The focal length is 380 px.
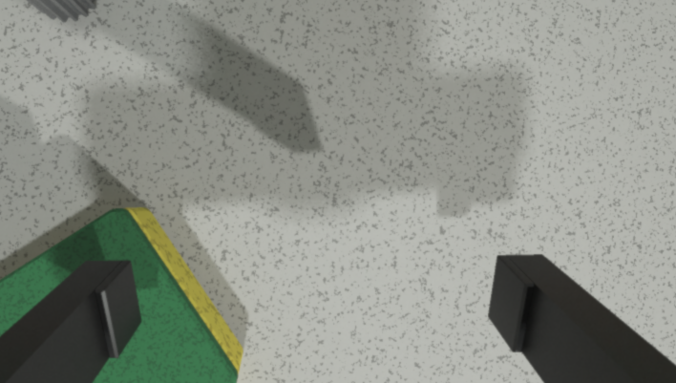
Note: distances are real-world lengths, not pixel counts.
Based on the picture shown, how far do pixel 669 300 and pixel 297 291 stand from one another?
155mm

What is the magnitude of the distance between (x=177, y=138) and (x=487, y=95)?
123 millimetres

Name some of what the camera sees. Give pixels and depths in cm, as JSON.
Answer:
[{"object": "sponge", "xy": [155, 362], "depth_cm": 11.1}]

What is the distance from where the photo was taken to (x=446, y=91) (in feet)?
0.513

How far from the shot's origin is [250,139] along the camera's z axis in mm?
143

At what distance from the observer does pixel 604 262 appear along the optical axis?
0.165 m

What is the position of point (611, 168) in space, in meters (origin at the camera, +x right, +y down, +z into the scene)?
(0.112, -0.009, 0.167)

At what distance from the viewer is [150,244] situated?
0.377 feet

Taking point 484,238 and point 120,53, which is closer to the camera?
point 120,53

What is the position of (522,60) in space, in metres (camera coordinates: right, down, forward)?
(0.075, -0.053, 0.162)

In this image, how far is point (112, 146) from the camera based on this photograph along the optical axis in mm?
135

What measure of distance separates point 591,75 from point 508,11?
0.144 ft

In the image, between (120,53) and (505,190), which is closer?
(120,53)

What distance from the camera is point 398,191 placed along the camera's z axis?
0.152 metres

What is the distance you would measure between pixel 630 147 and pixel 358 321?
13.4cm

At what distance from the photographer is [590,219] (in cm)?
16.5

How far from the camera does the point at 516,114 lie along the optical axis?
0.528 feet
